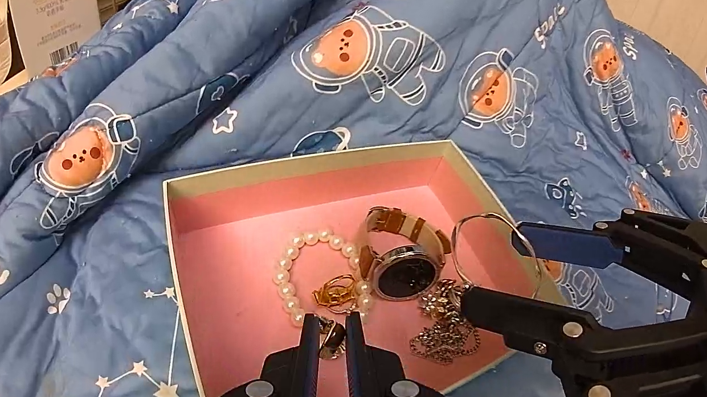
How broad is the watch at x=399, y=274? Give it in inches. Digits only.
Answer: 2.1
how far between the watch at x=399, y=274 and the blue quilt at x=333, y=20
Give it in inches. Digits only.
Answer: 8.4
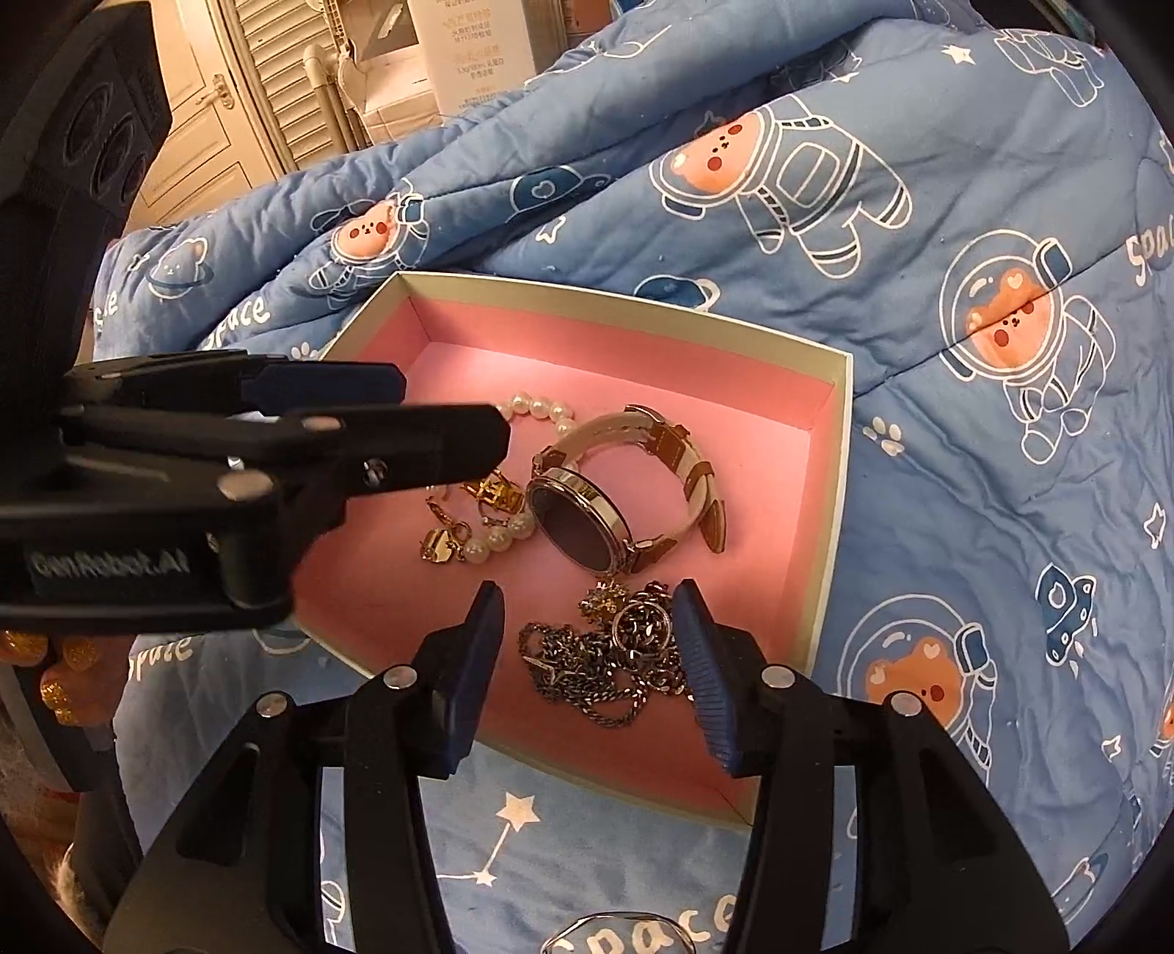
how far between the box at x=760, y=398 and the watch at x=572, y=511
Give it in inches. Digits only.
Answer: 3.6
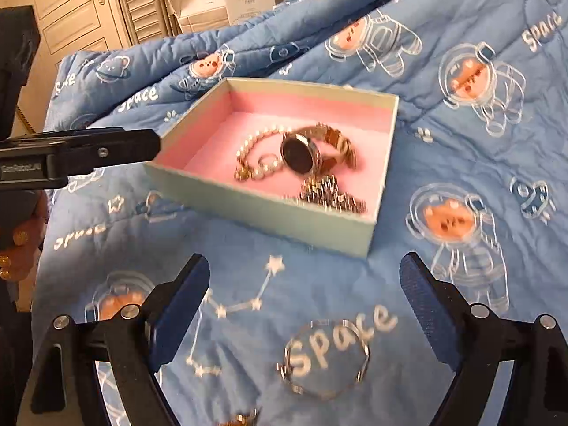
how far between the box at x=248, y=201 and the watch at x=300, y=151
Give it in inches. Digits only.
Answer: 2.8
